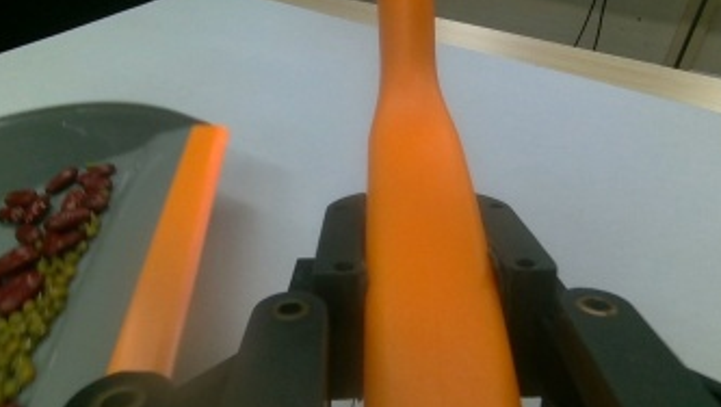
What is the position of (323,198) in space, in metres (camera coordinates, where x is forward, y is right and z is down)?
(0.245, -0.019, -0.003)

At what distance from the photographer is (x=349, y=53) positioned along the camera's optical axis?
0.381 meters

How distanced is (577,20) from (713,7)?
304 millimetres

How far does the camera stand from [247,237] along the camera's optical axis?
22.7cm

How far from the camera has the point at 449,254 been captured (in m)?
0.085

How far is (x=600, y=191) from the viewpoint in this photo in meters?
0.239

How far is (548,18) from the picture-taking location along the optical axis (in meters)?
1.294

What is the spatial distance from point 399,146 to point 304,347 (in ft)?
0.208

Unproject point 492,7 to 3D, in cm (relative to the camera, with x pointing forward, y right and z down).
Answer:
(138.1, 39.2, -58.0)

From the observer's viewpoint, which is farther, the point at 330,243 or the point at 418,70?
the point at 418,70

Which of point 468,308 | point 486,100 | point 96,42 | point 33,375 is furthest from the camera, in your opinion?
point 96,42

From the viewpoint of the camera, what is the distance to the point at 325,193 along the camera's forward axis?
0.248 meters

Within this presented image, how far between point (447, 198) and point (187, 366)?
12.9cm

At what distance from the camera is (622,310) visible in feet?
0.223

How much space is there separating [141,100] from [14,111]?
0.088 metres

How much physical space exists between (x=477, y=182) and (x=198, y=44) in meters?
0.286

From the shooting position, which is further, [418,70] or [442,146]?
[418,70]

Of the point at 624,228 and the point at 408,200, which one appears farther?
the point at 624,228

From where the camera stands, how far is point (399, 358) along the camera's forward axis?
0.071 meters

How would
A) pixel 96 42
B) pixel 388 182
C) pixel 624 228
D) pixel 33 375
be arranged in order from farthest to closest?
1. pixel 96 42
2. pixel 624 228
3. pixel 33 375
4. pixel 388 182

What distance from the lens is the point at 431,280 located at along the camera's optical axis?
81mm

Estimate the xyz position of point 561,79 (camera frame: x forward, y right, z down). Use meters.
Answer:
(0.332, 0.144, -0.089)

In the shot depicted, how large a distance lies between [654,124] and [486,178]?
12.3cm
